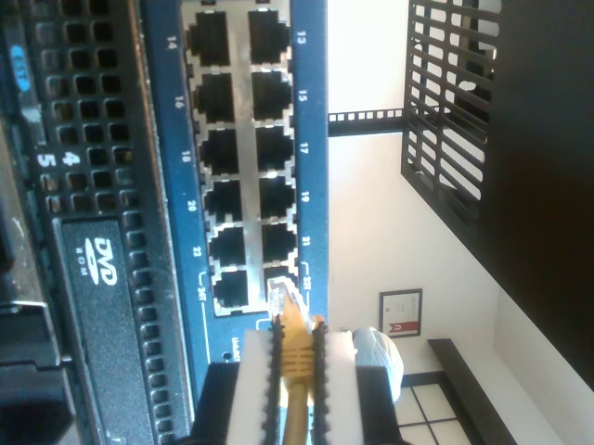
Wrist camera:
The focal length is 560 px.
Find the distance between the blue switch seen at column 311, row 139 and the camera. Give it in cm. Tell me briefly. Around 15.3 cm.
The point at column 531, row 315 and the DVD-ROM drive seen at column 100, row 279: which is further from the camera? Tell me briefly. The point at column 531, row 315, I'd say.
Camera distance of the point at column 440, row 133, in cm? Tell me briefly. Roughly 49.0 cm from the viewpoint.
Please tell me the depth of the point at column 451, row 362 as seen from the camera. Give it in cm. Tell me briefly. Approximately 393.9 cm.
Does the point at column 390, row 79 appear closer to the camera than the point at column 507, row 324 in this picture? Yes
I want to know how far the point at column 543, row 297 is from the camera. Give it in cm. Tell me briefly. Estimated at 34.2 cm.
